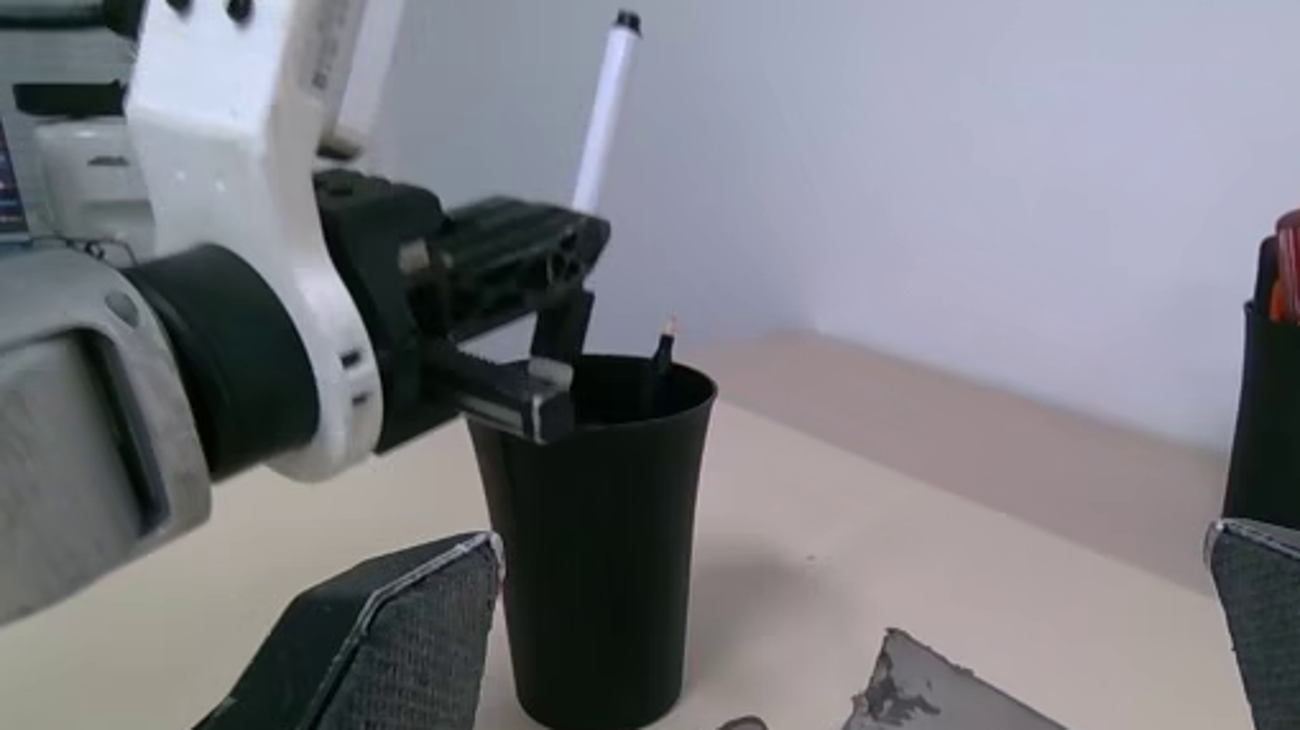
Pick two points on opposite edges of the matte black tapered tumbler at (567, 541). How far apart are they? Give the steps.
Real size ≈ 6.7 cm
Endpoints: (497, 533), (690, 555)
Size in the image = √((690 - 497)² + (555 - 533)²) = 194 px
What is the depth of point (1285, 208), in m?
0.555
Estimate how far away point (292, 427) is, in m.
0.209
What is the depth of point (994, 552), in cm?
49.8
